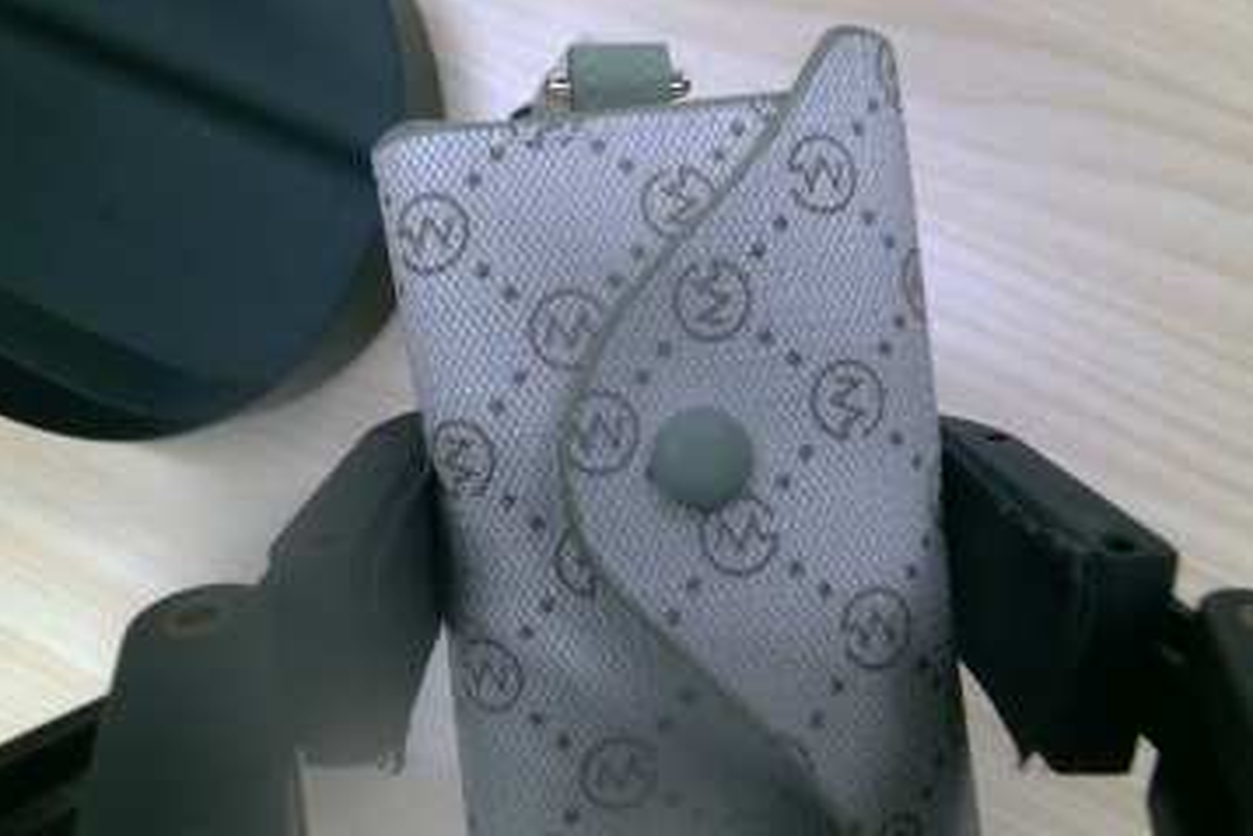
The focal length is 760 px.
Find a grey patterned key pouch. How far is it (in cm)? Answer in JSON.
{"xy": [656, 253], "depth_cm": 7.8}
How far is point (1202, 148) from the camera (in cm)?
17.3
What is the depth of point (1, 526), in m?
0.220
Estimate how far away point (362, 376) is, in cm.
20.2
